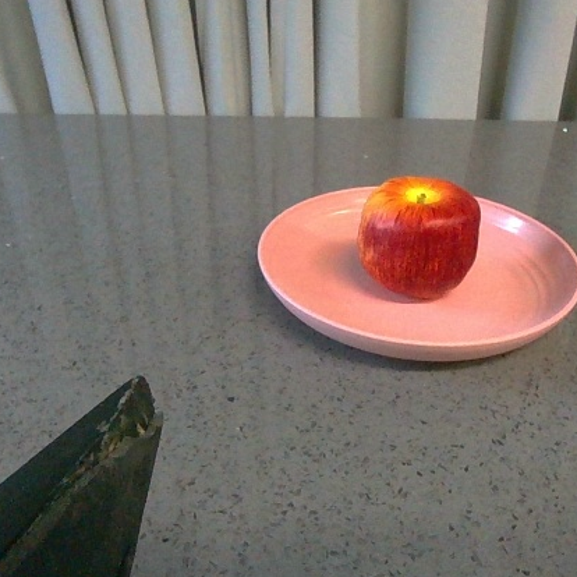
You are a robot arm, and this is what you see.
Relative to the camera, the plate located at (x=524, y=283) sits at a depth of 13.8 inches.
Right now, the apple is 8.0 inches from the gripper tips.
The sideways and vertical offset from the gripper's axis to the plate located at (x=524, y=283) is 4.6 inches to the right and 4.5 inches down.
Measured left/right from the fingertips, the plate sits 4.6 inches to the right.
